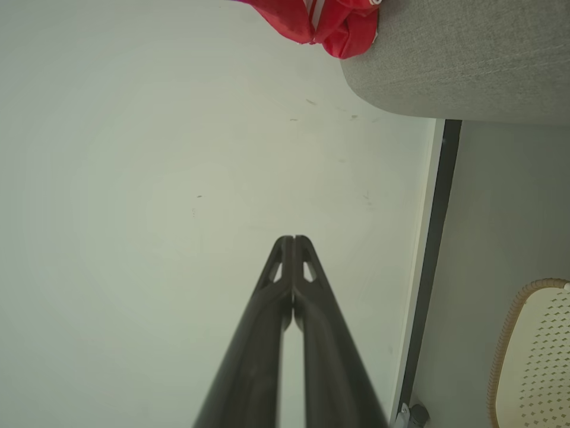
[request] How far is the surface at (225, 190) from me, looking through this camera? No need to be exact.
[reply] 64cm.
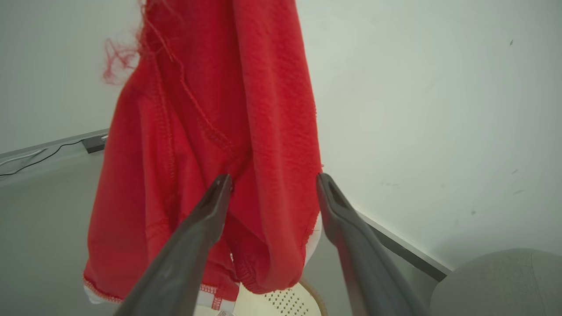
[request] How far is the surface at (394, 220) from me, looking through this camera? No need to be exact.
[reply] 62cm.
